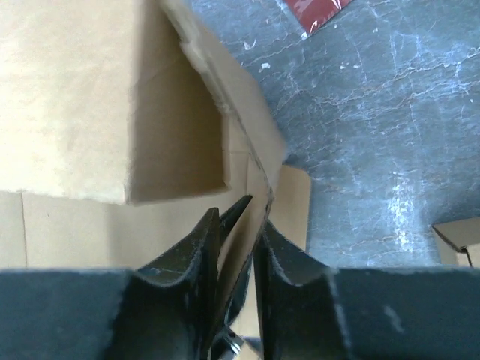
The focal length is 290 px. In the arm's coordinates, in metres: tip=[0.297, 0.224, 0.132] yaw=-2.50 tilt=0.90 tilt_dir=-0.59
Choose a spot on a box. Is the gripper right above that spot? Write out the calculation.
Box: at (457, 238)
Where the gripper would land: (286, 194)
Error right in the picture ≈ 0.116 m
Error up in the picture ≈ -0.020 m
Picture right, in the arm's axes = (cos(yaw), sin(yaw)) = (cos(-2.50), sin(-2.50)) = (-0.801, -0.598)
Picture up, in the arm's axes = (-sin(yaw), cos(yaw)) = (0.598, -0.801)
Move = error right × picture right + error up × picture up = 0.116 × (-0.801, -0.598) + (-0.020) × (0.598, -0.801) = (-0.105, -0.053) m
New position = tip + move = (0.297, 0.224) + (-0.105, -0.053) = (0.192, 0.171) m
Distance to move = √((-0.105)² + (-0.053)²) = 0.118 m
Lined up (within 0.02 m)? 0.118 ≥ 0.02, so no
